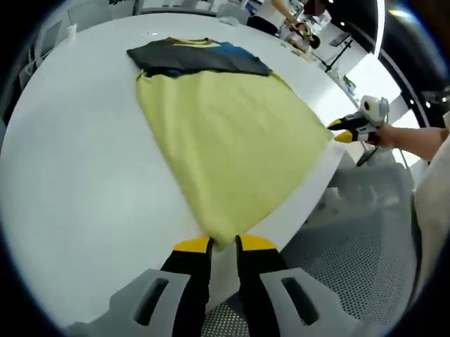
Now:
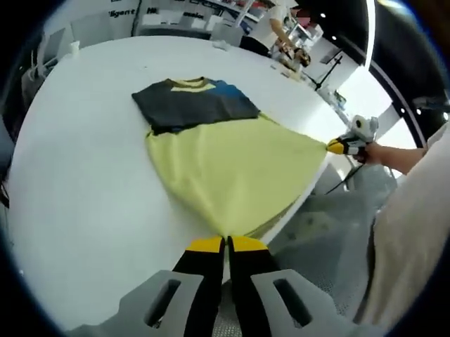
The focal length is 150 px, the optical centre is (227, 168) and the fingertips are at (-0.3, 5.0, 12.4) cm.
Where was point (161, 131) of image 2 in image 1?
[155, 72]
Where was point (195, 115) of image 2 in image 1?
[197, 62]
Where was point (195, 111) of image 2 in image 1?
[197, 60]
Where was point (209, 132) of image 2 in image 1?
[214, 80]
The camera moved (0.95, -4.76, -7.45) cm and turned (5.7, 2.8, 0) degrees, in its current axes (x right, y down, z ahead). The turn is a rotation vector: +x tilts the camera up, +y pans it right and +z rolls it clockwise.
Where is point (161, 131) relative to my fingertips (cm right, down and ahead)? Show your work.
Match in image 1: (155, 72)
Lens distortion: too large to triangulate
Depth: about 25.2 cm
Right of the camera: about -12.3 cm
Down from the camera: about -6.9 cm
From the fingertips = (right, down, depth) - fingertips = (-12.3, -6.9, 25.2) - (-0.3, 5.0, 12.4) = (-12.0, -11.9, 12.8) cm
Between the fingers? no
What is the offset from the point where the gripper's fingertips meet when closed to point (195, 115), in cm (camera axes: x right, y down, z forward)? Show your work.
Match in image 1: (197, 62)
Lens distortion: too large to triangulate
Depth: about 30.7 cm
Right of the camera: about -7.1 cm
Down from the camera: about -11.5 cm
From the fingertips = (right, down, depth) - fingertips = (-7.1, -11.5, 30.7) - (-0.3, 5.0, 12.4) = (-6.8, -16.5, 18.3) cm
Between the fingers? no
